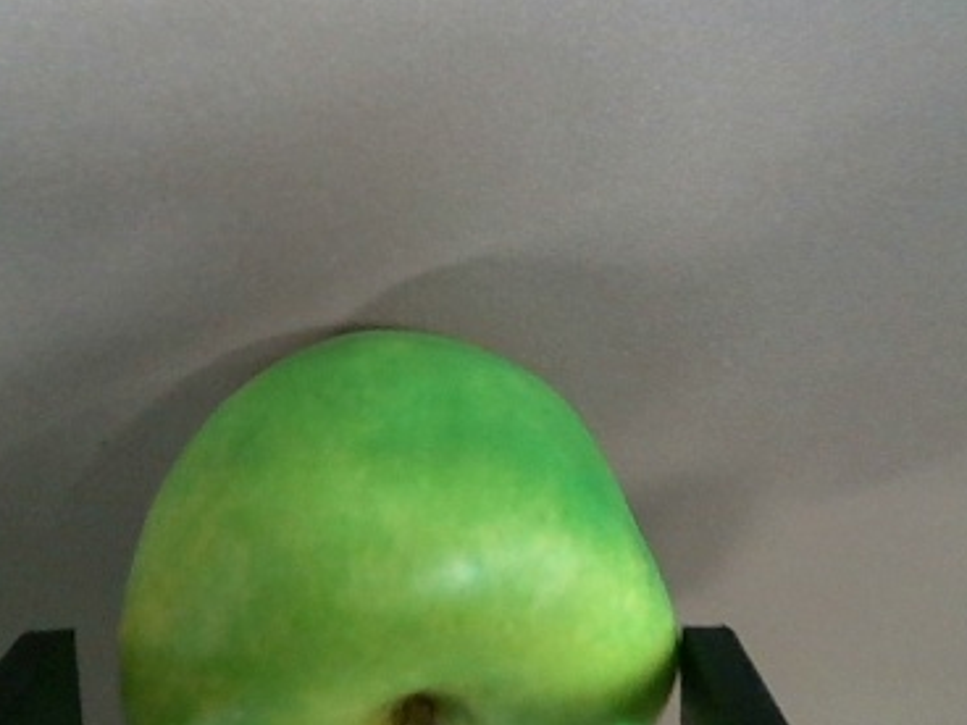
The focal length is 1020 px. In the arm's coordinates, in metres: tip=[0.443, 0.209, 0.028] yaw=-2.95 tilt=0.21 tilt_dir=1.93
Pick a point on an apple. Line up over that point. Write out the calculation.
Apple: at (398, 610)
Going straight down, the gripper lands at: (377, 647)
Gap right in the image ≈ 0.003 m
Gap up in the image ≈ 0.032 m
Image right, in the arm's axes = (cos(yaw), sin(yaw)) = (cos(-2.95), sin(-2.95)) = (-0.982, -0.190)
Image up, in the arm's axes = (-sin(yaw), cos(yaw)) = (0.190, -0.982)
Move = gap right · image right + gap up · image up = 0.003 · (-0.982, -0.190) + 0.032 · (0.190, -0.982) = (0.003, -0.032) m
New position = tip + move = (0.443, 0.209) + (0.003, -0.032) = (0.446, 0.177) m
Distance to move = √(0.003² + (-0.032)²) = 0.032 m
Already lined up (within 0.02 m)? 0.032 ≥ 0.02, so no
